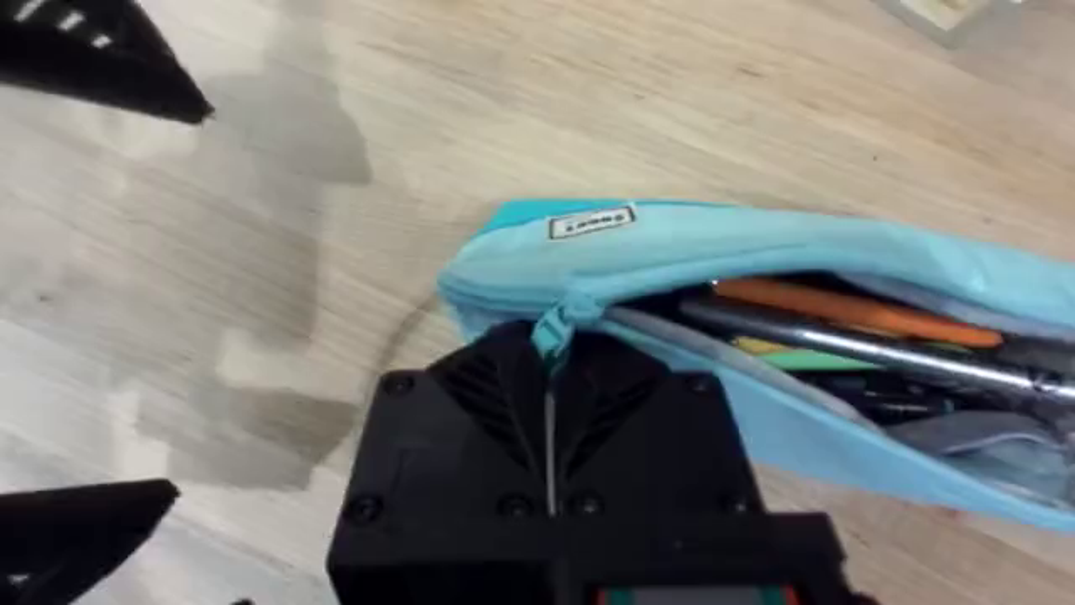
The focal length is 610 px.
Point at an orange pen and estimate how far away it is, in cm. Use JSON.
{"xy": [840, 311], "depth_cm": 22.3}
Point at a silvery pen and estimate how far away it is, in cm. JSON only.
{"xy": [874, 350], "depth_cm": 22.4}
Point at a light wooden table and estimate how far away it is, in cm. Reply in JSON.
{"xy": [555, 101], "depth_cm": 27.7}
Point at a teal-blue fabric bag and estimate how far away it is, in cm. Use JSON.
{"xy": [738, 268], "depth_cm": 19.3}
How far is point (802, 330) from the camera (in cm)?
22.1
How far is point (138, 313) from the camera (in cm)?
28.1
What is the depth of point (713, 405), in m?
0.150
